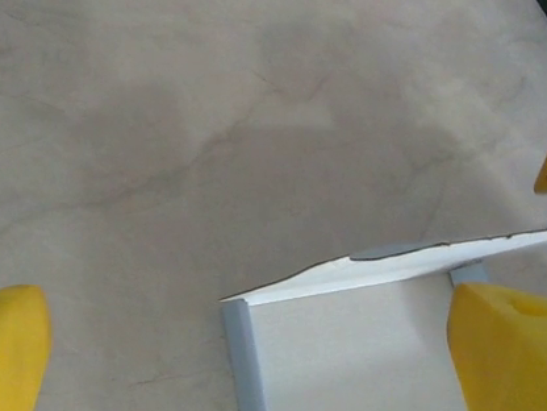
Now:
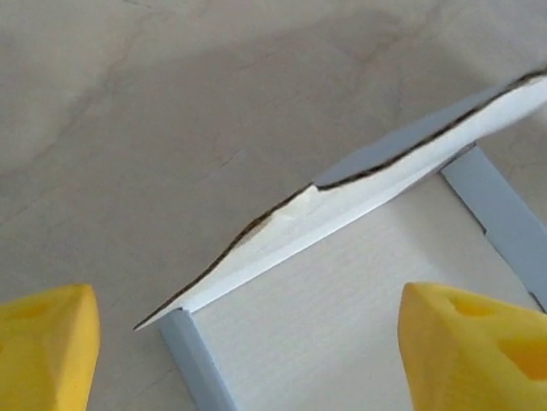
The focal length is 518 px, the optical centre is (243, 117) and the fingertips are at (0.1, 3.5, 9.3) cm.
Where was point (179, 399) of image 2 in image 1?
[222, 357]
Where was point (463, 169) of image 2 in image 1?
[467, 275]
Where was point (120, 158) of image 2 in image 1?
[226, 189]
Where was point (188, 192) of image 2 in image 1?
[264, 226]
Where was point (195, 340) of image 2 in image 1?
[247, 323]
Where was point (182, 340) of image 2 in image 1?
[238, 320]
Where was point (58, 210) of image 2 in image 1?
[180, 210]
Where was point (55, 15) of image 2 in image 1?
[210, 74]
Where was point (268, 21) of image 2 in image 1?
[355, 117]
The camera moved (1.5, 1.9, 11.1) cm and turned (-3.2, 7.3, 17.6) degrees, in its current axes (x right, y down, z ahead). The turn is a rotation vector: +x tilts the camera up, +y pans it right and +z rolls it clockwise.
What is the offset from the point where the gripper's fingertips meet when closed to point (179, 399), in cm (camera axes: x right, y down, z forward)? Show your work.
Match in image 1: (222, 357)
Lens distortion: small
Corrected for the turn = (222, 357) rotated by (3.2, -7.3, -17.6) degrees = (226, 329)
Parallax in y = 329 − 399 = -70 px
Pixels from centre = 329 − 117 = 212 px
Depth = (focal length × move down − pixels from centre × move ahead) / parallax = (518 × 1.9 − 212 × 11.1) / (-70) = (984.2 − 2353.2) / (-70) = -1369 / (-70) = 19.6 cm
Right of the camera ≈ -2.5 cm
Down from the camera ≈ 10.8 cm
Offset = (right, down, depth) − fingertips = (-2.5, 10.8, 19.6) − (0.1, 3.5, 9.3) = (-2.6, 7.3, 10.3) cm
Is that point where the fingertips would close? no
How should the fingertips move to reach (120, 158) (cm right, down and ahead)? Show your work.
Match in image 1: (226, 189)
Lens distortion: small
Corrected for the turn = (226, 189) rotated by (3.2, -7.3, -17.6) degrees = (179, 173)
Parallax in x = 179 − 120 = 59 px
Pixels from centre = 179 − 243 = -64 px
Depth = (focal length × move right − pixels from centre × move ahead) / parallax = (518 × 1.5 − (-64) × 11.1) / 59 = (777 − (-710.4)) / 59 = 1487.4 / 59 = 25.2 cm
Right of the camera = (x − centre x) × depth / focal length = (120 − 243) × 25.2 / 518 = -6.0 cm
Down from the camera = (y − centre y) × depth / focal length = (158 − 117) × 25.2 / 518 = 2.0 cm
Offset = (right, down, depth) − fingertips = (-6.0, 2.0, 25.2) − (0.1, 3.5, 9.3) = (-6.1, -1.5, 15.9) cm
Is that point where the fingertips would close? no
